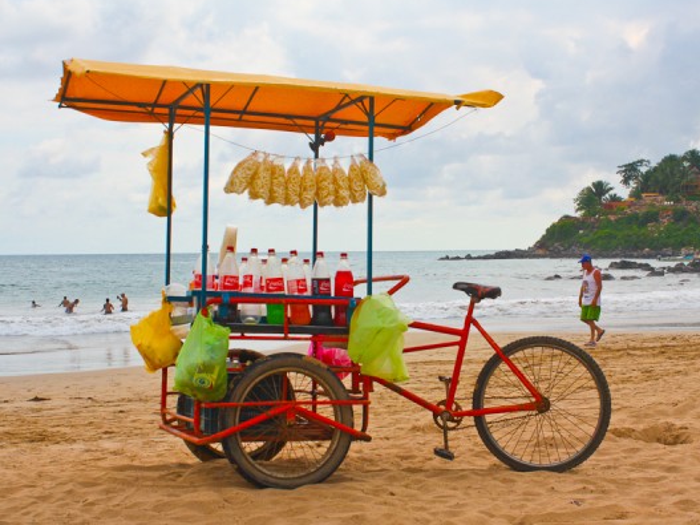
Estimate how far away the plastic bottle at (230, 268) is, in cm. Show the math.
Endpoints: (228, 245), (229, 291)
True size: about 26.1 cm
Size in pixels = sqrt((229 - 228)^2 + (291 - 245)^2) = 46 px
Focal length: about 820 px
Distance from the camera = focal length * true size / size in pixels = 820 * 26.1 / 46 = 465.3 cm
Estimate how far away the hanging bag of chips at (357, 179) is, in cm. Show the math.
Endpoints: (354, 156), (359, 203)
True size: about 29.3 cm
Size in pixels = sqrt((359 - 354)^2 + (203 - 156)^2) = 47 px
Distance from the camera = focal length * true size / size in pixels = 820 * 29.3 / 47 = 511.2 cm
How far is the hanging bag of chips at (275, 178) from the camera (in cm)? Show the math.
Endpoints: (281, 158), (273, 204)
True size: about 28.6 cm
Size in pixels = sqrt((281 - 273)^2 + (204 - 158)^2) = 47 px
Distance from the camera = focal length * true size / size in pixels = 820 * 28.6 / 47 = 499.0 cm
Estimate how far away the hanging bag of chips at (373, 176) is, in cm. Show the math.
Endpoints: (362, 155), (377, 196)
True size: about 26.5 cm
Size in pixels = sqrt((377 - 362)^2 + (196 - 155)^2) = 44 px
Distance from the camera = focal length * true size / size in pixels = 820 * 26.5 / 44 = 493.9 cm
